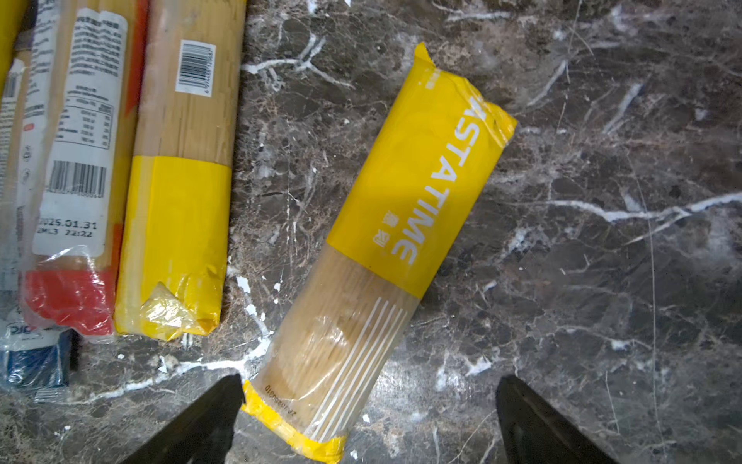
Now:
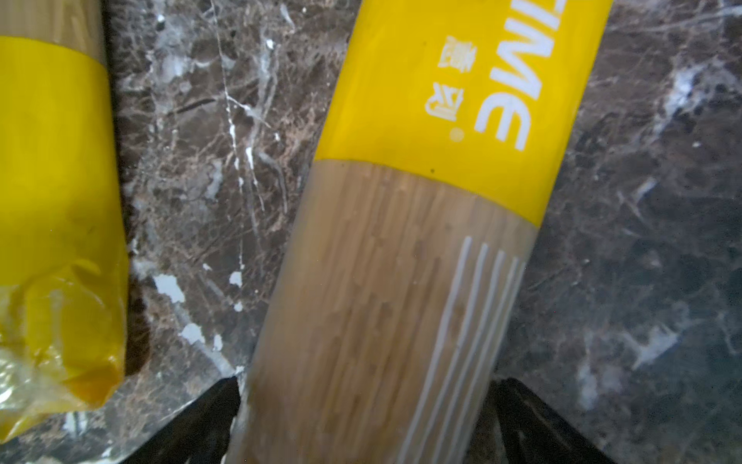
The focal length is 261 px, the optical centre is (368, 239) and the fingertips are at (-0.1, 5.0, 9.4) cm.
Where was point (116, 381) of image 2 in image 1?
[215, 324]
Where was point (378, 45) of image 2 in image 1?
[360, 201]
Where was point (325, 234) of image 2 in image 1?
[322, 281]
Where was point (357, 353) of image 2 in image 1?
[325, 336]
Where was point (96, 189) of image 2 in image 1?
[220, 231]
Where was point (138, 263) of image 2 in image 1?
[230, 268]
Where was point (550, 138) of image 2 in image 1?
[427, 260]
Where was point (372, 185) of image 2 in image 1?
[345, 265]
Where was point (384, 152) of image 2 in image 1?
[352, 253]
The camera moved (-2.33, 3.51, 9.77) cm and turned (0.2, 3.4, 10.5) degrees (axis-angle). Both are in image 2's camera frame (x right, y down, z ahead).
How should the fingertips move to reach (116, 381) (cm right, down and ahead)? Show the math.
Match in image 1: (215, 324)
Lens distortion: small
Without the rotation = (215, 324) rotated by (-0.2, -3.4, -10.5) degrees = (212, 357)
Shift in x = 212 − 116 = 96 px
Pixels from centre = 212 − 368 = -156 px
Depth = (focal length × move right − pixels from centre × move ahead) / shift = (261 × (-2.33) − (-156) × 9.77) / 96 = (-608.13 − (-1524.12)) / 96 = 915.99 / 96 = 9.5 cm
Right of the camera ≈ -9.3 cm
Down from the camera ≈ 4.8 cm
Offset = (right, down, depth) − fingertips = (-9.3, 4.8, 9.5) − (-0.1, 5.0, 9.4) = (-9.2, -0.2, 0.1) cm
Between the fingers? no
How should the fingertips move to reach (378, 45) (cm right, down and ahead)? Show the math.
Match in image 1: (360, 201)
Lens distortion: small
Without the rotation = (360, 201) rotated by (-0.2, -3.4, -10.5) degrees = (338, 205)
Shift in y = 205 − 45 = 160 px
Pixels from centre = 205 − 239 = -34 px
Depth = (focal length × move down − pixels from centre × move ahead) / shift = (261 × 3.51 − (-34) × 9.77) / 160 = (916.11 − (-332.18)) / 160 = 1248.29 / 160 = 7.8 cm
Right of the camera ≈ 0.3 cm
Down from the camera ≈ -5.5 cm
Offset = (right, down, depth) − fingertips = (0.3, -5.5, 7.8) − (-0.1, 5.0, 9.4) = (0.4, -10.5, -1.6) cm
Between the fingers? no
